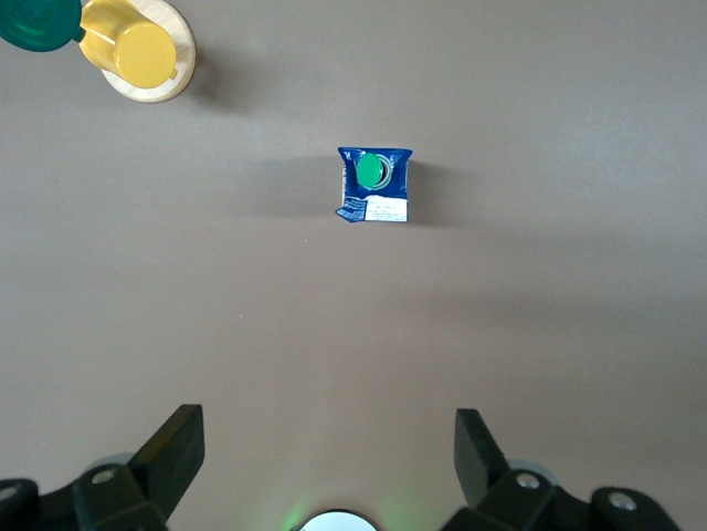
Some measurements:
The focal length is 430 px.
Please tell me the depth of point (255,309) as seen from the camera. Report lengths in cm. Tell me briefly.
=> The distance between the lens and point (255,309) is 63.7 centimeters.
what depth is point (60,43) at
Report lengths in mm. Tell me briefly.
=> Point (60,43) appears at a camera distance of 326 millimeters.
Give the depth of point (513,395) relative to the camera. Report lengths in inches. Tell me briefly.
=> Point (513,395) has a depth from the camera of 25.4 inches.
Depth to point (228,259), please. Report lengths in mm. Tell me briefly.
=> The depth of point (228,259) is 623 millimeters.
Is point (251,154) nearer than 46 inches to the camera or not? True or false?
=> true
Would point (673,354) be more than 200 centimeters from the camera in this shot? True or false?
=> false
